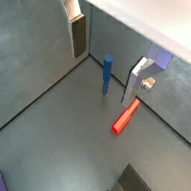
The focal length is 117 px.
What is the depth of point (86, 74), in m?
0.402
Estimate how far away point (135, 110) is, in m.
0.336
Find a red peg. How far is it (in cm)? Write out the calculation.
Location: (125, 117)
Endpoints: (113, 131), (138, 101)
Apparent span = √((138 - 113)² + (131 - 101)²) = 39 px
True span ≈ 9.9 cm
Distance = focal length · true span / apparent span = 117 · 9.9 / 39 = 29.7 cm
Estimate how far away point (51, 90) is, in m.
0.369
